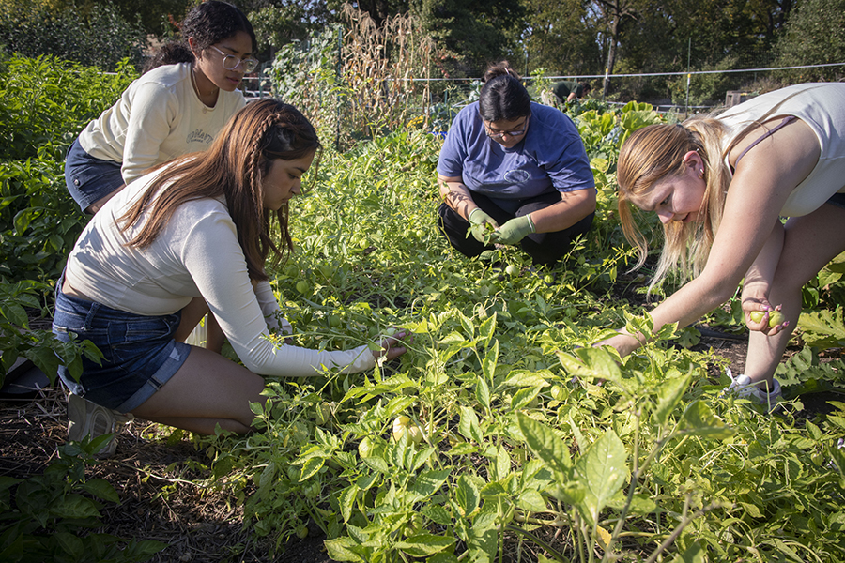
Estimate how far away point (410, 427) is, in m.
1.281
